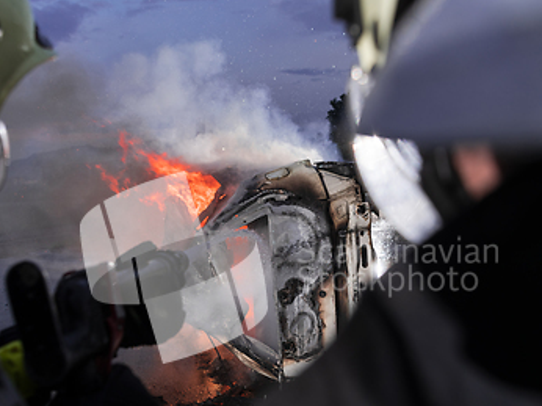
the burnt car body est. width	1.60m
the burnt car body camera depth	3.48m
